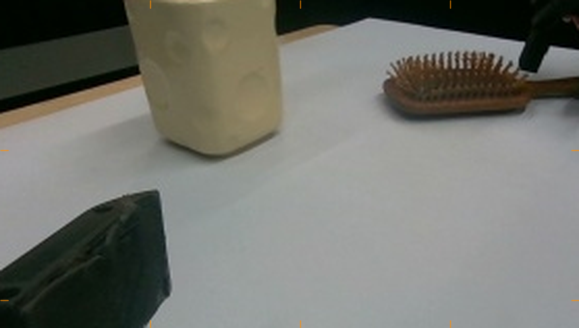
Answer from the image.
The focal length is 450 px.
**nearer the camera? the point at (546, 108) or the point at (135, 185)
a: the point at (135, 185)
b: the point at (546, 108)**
a

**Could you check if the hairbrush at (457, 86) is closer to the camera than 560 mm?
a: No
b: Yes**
b

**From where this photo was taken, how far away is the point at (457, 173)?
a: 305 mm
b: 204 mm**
a

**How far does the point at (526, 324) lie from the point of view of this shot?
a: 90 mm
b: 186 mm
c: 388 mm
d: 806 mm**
b

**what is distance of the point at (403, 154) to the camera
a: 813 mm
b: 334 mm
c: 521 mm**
b

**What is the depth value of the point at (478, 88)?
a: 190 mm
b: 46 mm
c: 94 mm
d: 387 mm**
d

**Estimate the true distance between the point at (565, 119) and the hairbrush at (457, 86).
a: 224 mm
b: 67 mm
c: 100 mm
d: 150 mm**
c

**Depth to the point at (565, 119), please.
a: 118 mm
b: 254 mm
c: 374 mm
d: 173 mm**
c

